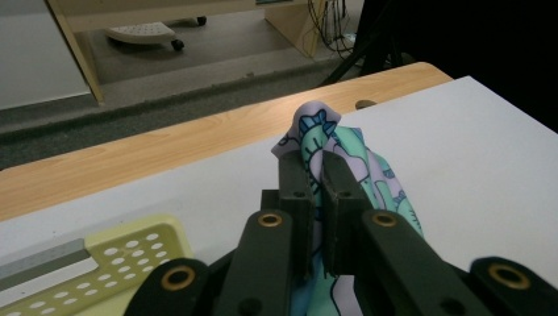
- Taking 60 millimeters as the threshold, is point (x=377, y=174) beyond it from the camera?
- yes
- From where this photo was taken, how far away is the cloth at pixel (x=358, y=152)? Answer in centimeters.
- Looks like 13.7 centimeters.
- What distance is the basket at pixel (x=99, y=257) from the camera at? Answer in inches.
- It's roughly 8.4 inches from the lens.
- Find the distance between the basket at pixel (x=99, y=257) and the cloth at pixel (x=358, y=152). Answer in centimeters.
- Roughly 20.5 centimeters.
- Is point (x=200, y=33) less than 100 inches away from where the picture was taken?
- yes
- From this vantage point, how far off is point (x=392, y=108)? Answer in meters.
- Roughly 0.481 meters from the viewpoint.
